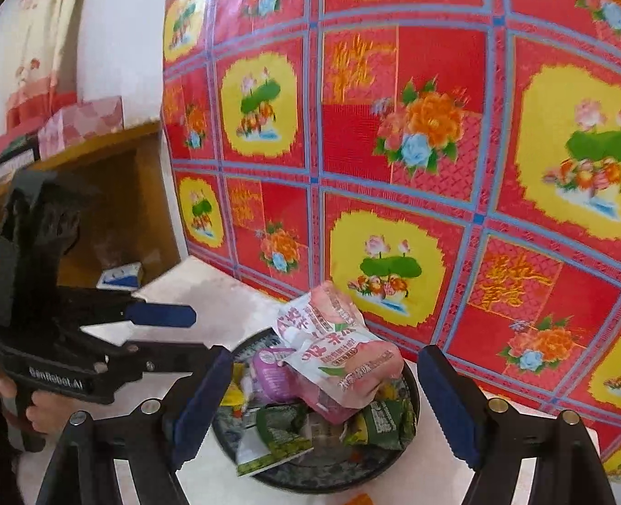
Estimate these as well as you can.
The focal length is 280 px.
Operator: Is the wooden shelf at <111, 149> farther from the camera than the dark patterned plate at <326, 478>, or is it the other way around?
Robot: wooden shelf
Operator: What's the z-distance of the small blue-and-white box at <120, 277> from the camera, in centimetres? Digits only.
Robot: 56.6
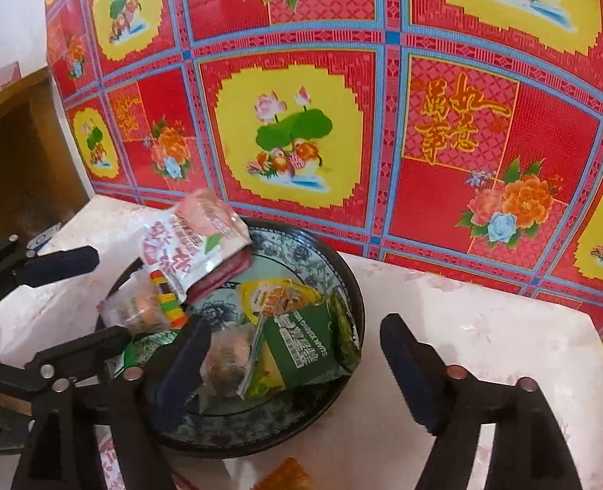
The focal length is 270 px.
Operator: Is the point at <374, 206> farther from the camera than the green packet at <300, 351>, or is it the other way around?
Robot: point at <374, 206>
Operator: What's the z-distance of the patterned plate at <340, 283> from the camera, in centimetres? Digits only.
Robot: 17.1
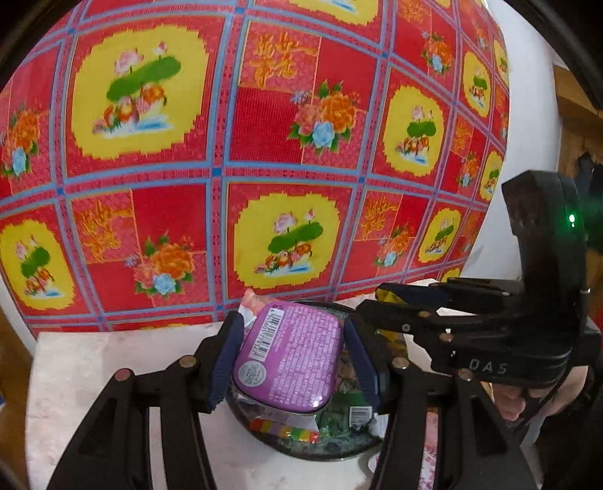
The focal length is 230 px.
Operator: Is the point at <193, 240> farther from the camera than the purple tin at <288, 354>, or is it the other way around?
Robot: point at <193, 240>
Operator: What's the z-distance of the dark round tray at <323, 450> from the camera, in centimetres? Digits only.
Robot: 11.9
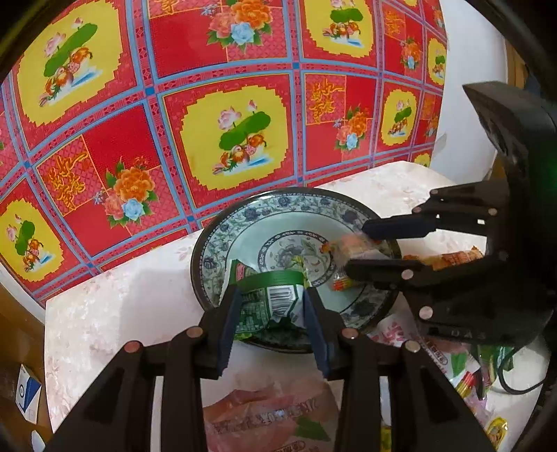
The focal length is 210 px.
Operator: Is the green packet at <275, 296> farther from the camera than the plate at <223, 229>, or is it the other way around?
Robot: plate
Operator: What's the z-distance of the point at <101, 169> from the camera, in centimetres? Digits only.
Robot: 14.8
